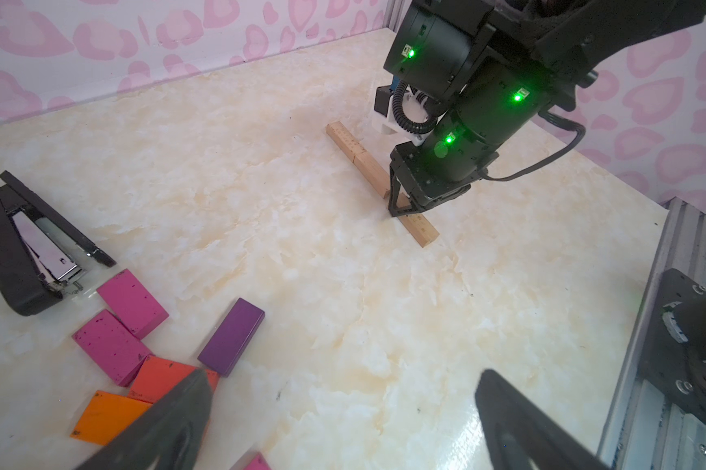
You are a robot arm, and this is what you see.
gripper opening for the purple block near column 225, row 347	3.0 centimetres
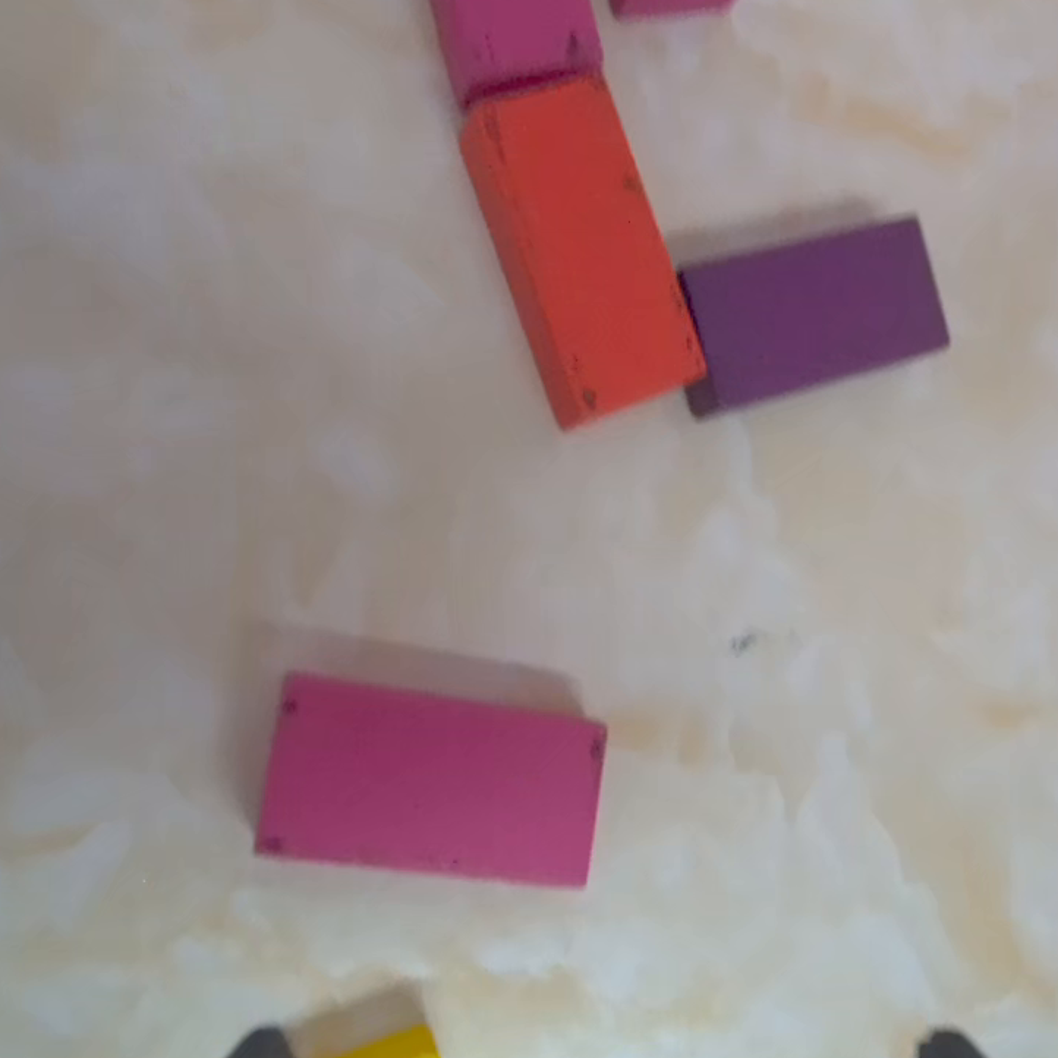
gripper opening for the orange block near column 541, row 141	3.2 centimetres
